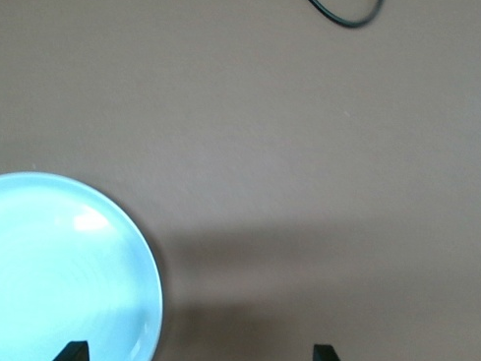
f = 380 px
> Question for the scene: gripper goes 50mm ahead in its facing direction — is the pale blue plate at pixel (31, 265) still beyond it?
yes
> how much do we shift the wrist sideways to center the fingers on the pale blue plate
Tell me briefly.
Around 134mm to the left.
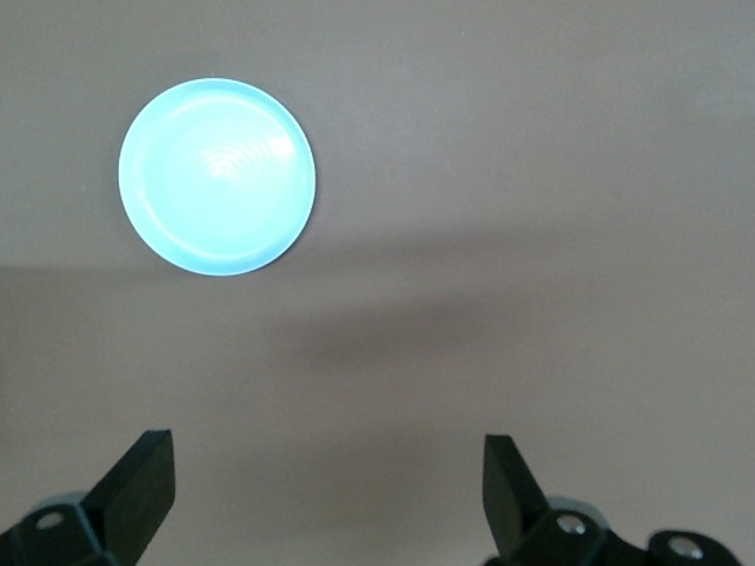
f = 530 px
> Question for the scene: gripper goes 200mm ahead in its facing direction — is the pale blue plate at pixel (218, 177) still beyond it?
yes
> how much do we shift the wrist sideways to center the fingers on the pale blue plate
Tell me briefly.
Around 131mm to the left.
